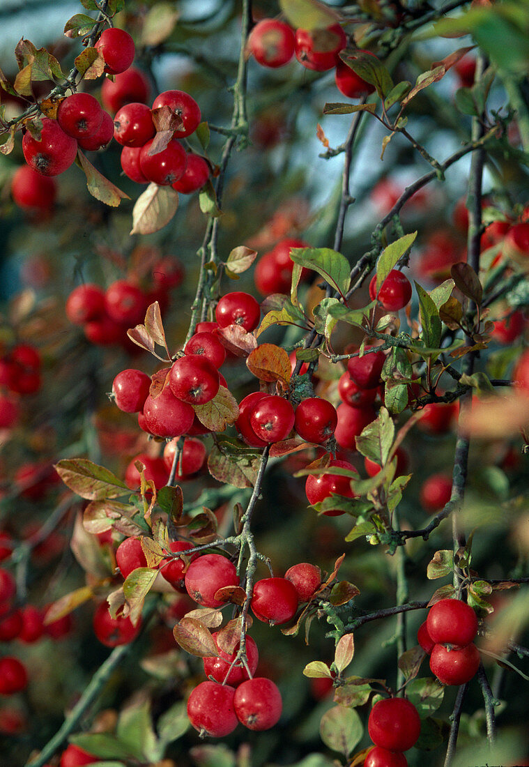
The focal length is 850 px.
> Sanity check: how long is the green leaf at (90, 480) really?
Probably 3.8 cm.
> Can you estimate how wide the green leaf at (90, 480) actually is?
It's about 1.7 cm across.
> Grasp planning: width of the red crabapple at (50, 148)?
I'd put it at 2.4 cm.
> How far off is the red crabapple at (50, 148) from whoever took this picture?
The depth is 39.6 cm.
